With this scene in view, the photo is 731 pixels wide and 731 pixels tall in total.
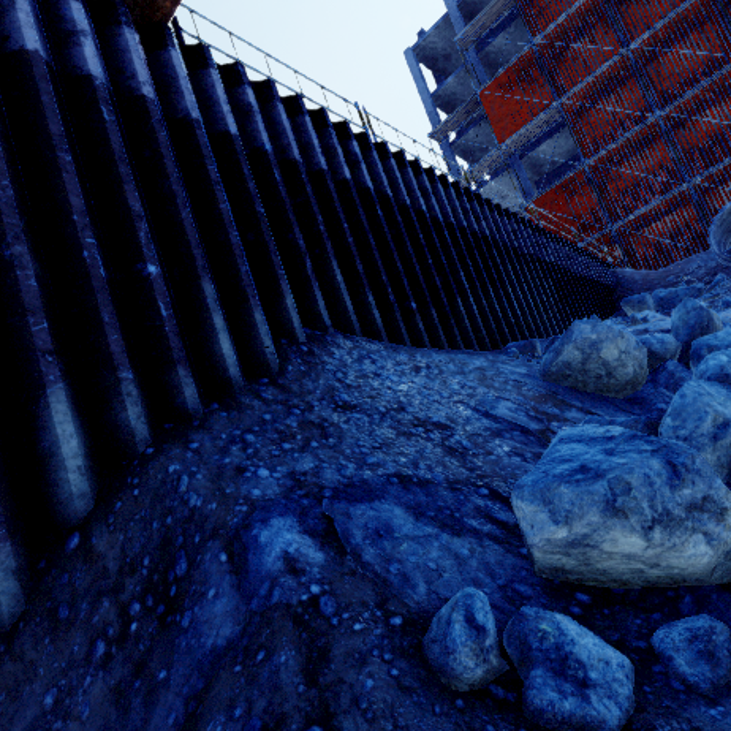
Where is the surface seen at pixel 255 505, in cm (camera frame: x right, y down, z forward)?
(-72, 95, 337)

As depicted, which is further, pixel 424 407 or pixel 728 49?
pixel 728 49

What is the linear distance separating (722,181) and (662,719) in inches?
1260

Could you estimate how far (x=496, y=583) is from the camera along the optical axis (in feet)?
8.75

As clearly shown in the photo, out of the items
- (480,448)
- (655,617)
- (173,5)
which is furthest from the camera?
(173,5)

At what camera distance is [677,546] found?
204 centimetres

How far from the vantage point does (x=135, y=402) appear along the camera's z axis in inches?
163

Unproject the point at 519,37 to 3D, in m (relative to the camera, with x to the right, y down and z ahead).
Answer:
(10.36, -21.49, 35.21)

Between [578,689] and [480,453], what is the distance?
90.0 inches

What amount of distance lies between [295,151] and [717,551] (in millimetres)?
6785

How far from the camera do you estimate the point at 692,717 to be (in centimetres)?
173

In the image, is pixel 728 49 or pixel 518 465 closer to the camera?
pixel 518 465

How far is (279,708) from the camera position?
211cm

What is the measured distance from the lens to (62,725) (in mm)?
2538

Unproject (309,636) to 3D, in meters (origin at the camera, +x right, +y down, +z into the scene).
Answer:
(-0.28, 1.35, 2.42)

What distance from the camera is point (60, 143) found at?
472 centimetres

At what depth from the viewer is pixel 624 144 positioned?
28168 mm

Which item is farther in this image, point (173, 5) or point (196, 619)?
point (173, 5)

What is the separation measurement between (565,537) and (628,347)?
4.12m

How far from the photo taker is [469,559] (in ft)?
9.38

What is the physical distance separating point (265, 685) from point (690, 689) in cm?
185

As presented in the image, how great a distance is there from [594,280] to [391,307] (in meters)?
12.6

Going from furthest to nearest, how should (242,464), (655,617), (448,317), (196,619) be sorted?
(448,317) → (242,464) → (196,619) → (655,617)
